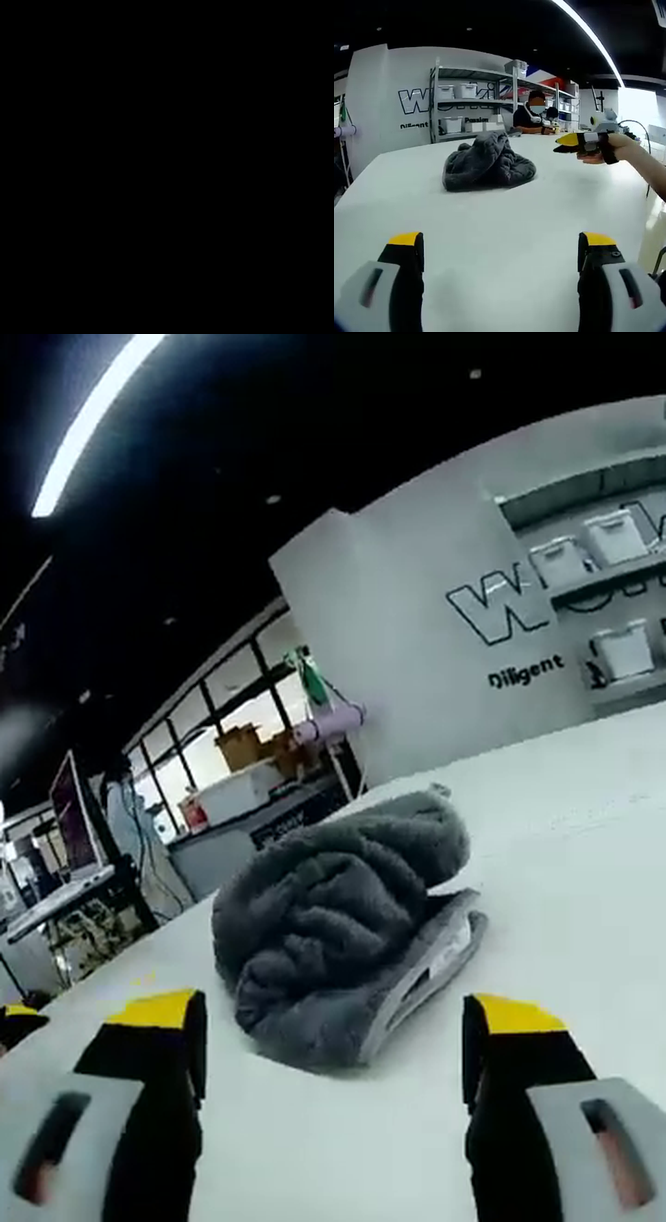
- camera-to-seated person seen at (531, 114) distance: 166 centimetres
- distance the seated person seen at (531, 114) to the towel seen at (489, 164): 154 centimetres
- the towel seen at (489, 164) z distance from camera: 31 centimetres
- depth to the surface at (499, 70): 287 centimetres
